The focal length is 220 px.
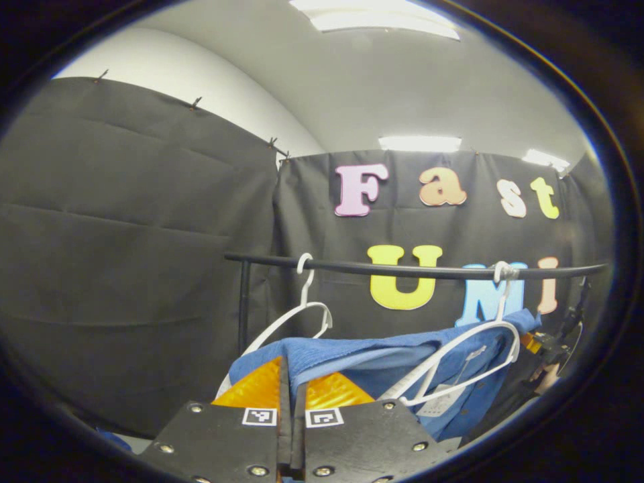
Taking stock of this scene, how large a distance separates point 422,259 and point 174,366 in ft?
3.767

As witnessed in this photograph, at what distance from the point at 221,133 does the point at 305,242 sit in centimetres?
76.8

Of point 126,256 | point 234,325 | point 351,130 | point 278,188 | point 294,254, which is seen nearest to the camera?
point 126,256

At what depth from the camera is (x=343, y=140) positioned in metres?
2.676

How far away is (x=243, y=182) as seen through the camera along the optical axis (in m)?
0.967

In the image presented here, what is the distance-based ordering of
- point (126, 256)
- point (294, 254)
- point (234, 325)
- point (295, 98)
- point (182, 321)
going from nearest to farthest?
1. point (126, 256)
2. point (182, 321)
3. point (234, 325)
4. point (294, 254)
5. point (295, 98)

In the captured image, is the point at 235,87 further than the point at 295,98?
No

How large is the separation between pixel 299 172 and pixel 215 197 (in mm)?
545

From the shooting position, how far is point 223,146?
86.3 centimetres

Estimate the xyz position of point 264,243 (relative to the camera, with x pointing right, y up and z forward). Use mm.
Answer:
(-288, -9, 1047)

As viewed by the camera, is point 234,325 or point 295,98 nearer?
point 234,325

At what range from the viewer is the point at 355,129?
2.365 metres

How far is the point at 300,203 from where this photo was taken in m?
1.116

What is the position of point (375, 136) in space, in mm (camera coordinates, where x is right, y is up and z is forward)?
(765, 1579, 2494)

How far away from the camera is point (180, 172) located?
65.8cm

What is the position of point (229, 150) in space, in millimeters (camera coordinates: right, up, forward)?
(-441, 519, 898)

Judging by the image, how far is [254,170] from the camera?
3.454 feet

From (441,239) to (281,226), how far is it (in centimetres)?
78.3

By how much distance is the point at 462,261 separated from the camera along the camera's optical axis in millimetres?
787

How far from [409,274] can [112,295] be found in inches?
30.71

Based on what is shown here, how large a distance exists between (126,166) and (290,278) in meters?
0.879

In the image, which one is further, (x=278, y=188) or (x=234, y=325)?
(x=278, y=188)

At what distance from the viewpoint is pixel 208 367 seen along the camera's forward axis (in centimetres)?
66.6
